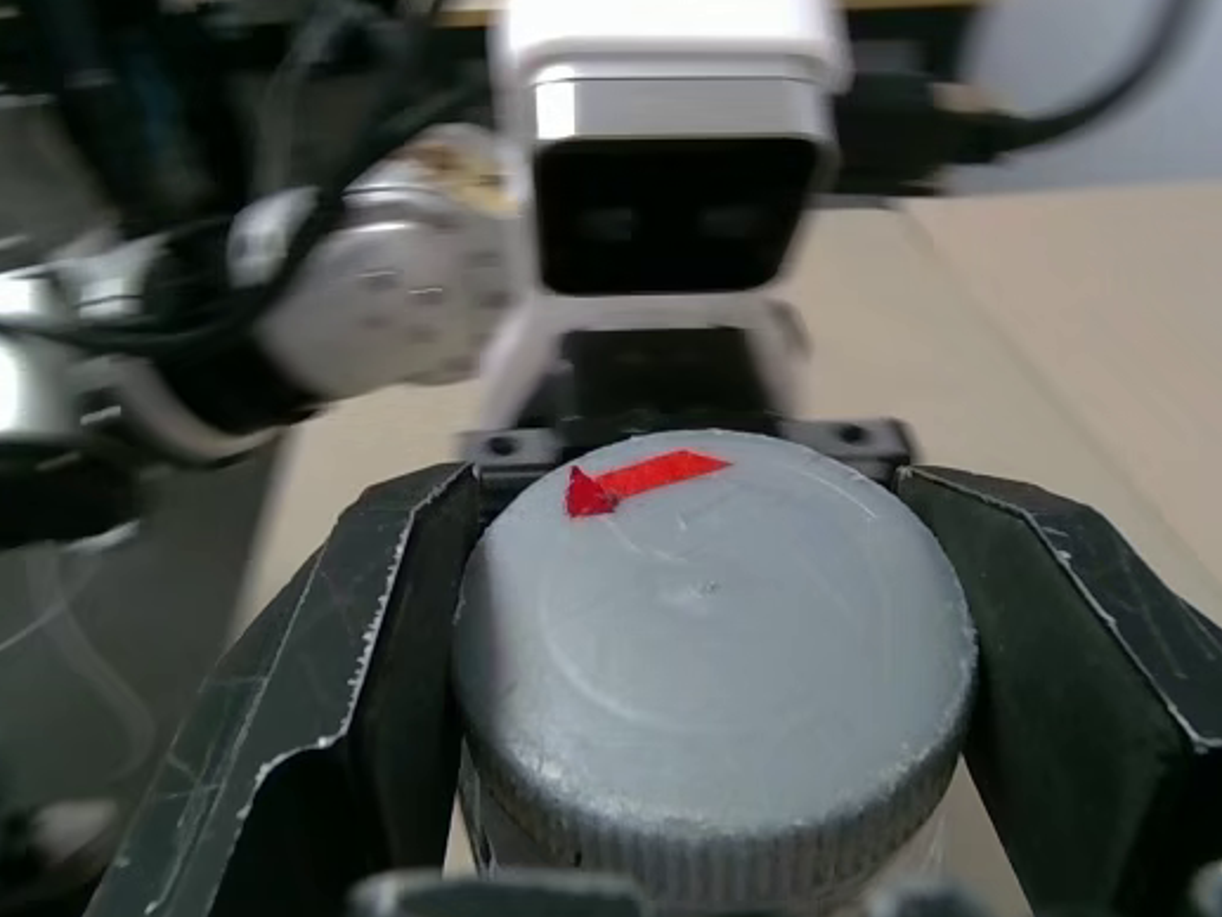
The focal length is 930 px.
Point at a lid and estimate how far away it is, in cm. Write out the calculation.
Location: (712, 684)
Opposite edges: (454, 618), (964, 720)
Span in pixels = sqrt((964 - 454)^2 + (720 - 618)^2) = 520 px
True span: about 4.4 cm
Depth = focal length * true span / span in pixels = 930 * 4.4 / 520 = 7.9 cm
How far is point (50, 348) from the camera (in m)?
0.26
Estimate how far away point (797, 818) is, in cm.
6.9
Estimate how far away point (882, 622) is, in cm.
8.2
